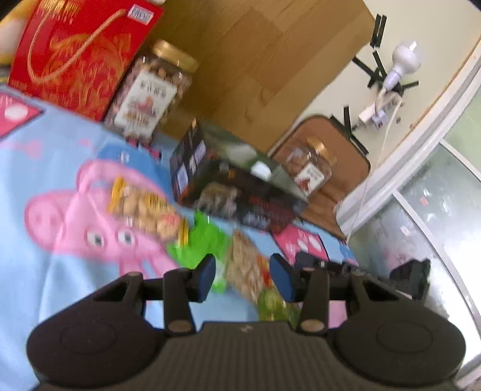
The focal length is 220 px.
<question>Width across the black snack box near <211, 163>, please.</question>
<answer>218 mm</answer>
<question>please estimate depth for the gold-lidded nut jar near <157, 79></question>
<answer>254 mm</answer>
